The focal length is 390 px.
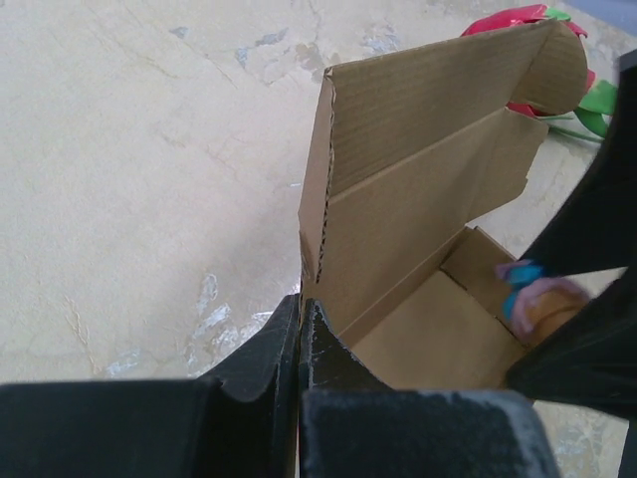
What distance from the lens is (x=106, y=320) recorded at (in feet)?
0.918

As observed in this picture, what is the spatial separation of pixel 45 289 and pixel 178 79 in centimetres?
22.1

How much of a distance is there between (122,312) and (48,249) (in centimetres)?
7.9

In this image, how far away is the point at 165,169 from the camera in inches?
13.06

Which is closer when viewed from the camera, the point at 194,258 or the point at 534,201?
the point at 194,258

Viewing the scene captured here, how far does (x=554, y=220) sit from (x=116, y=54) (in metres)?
0.405

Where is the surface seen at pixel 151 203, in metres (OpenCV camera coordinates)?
(-0.143, -0.032, 0.318)

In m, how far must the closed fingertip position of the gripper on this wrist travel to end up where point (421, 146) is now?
0.081

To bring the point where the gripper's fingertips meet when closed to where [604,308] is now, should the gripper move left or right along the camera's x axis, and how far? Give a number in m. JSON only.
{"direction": "right", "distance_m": 0.102}

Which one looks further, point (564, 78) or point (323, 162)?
point (564, 78)

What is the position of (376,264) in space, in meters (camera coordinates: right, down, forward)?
(0.027, 0.011, 0.201)

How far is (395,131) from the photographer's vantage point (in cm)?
14.1

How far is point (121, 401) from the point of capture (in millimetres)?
33

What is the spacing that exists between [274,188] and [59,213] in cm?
17.2

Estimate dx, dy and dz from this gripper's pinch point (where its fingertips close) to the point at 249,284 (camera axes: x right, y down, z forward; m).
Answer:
(-0.051, 0.008, 0.154)

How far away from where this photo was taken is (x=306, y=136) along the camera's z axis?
36.1cm

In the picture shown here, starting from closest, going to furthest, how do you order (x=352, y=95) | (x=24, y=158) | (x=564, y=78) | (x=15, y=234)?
(x=352, y=95) < (x=564, y=78) < (x=15, y=234) < (x=24, y=158)

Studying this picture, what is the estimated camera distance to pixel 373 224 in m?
0.172

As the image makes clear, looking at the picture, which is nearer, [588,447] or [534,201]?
[588,447]

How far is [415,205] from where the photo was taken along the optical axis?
0.195 m

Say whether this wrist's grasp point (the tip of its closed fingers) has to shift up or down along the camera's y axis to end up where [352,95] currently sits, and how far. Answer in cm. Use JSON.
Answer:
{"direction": "up", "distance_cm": 6.8}

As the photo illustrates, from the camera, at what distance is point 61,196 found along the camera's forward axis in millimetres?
312

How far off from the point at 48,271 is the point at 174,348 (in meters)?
0.114

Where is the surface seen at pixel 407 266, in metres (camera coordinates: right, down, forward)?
(0.052, 0.015, 0.244)

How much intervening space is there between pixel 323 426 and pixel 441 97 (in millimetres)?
141

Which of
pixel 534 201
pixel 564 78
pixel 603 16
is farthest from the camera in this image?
pixel 603 16

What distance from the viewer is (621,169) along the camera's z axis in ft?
0.565
